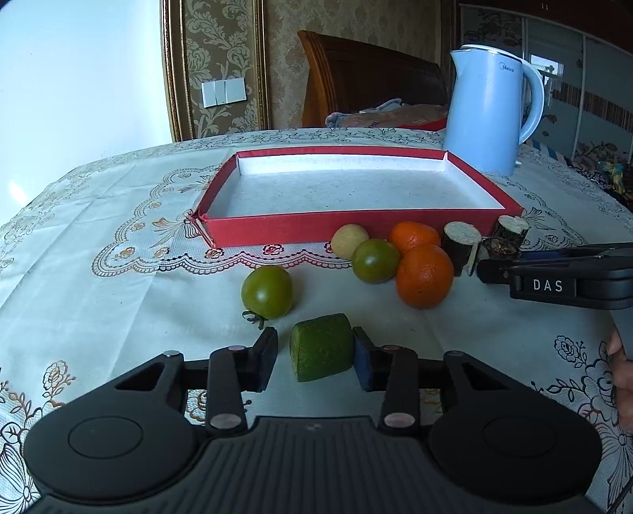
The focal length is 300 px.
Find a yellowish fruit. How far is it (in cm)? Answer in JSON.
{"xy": [349, 241], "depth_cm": 23.0}
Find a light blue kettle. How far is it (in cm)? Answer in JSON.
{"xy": [488, 106], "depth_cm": 38.9}
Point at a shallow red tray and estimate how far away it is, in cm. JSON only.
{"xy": [316, 227], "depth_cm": 24.4}
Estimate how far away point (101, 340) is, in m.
0.17
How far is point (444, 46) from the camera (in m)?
2.08
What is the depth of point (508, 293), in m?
0.20
